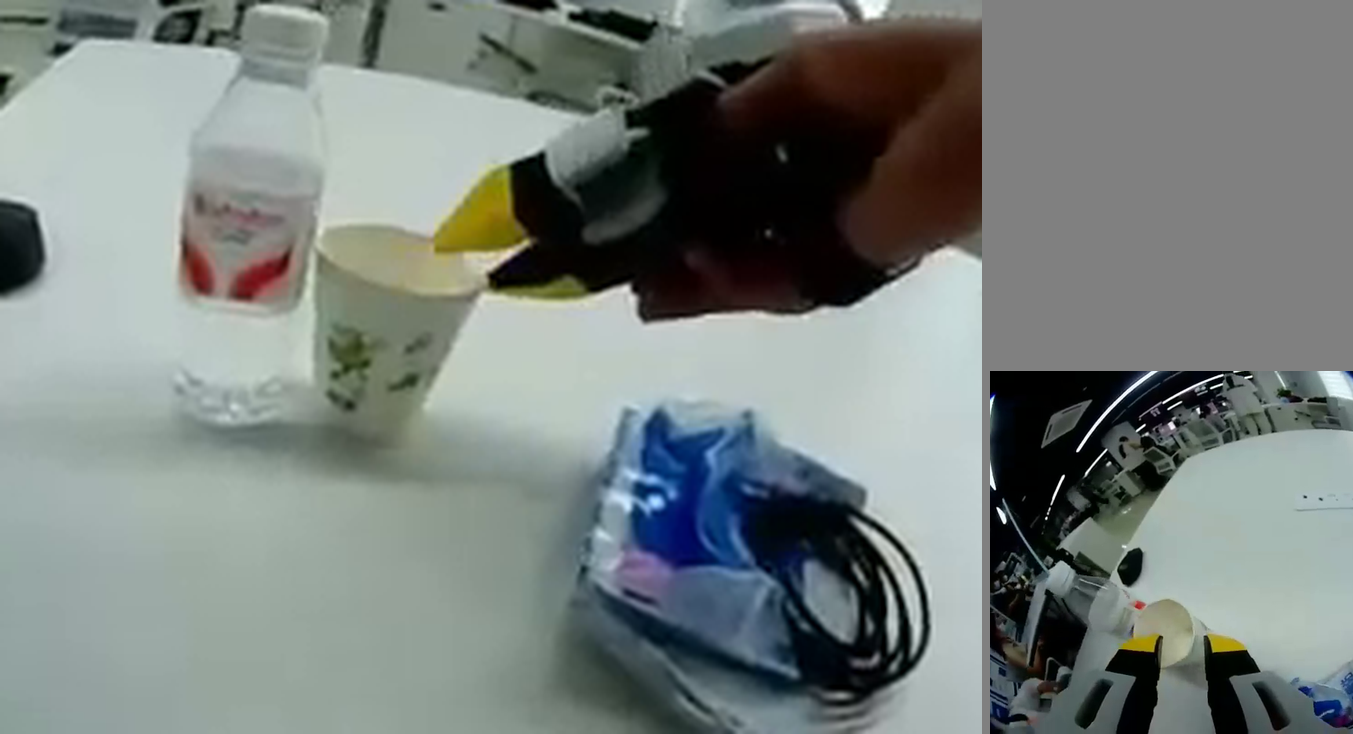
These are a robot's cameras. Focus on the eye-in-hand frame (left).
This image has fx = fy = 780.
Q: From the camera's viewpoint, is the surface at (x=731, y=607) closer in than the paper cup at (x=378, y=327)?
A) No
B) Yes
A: B)
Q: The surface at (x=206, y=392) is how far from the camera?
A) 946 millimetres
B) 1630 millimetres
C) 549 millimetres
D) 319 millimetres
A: D)
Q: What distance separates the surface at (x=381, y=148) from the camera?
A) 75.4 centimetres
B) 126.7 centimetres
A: A)
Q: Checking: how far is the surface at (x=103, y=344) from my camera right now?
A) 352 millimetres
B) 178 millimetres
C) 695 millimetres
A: A)
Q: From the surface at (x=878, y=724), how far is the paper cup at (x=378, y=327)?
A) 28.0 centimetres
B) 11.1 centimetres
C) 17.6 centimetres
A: A)
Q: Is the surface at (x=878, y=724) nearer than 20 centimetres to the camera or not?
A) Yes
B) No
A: B)
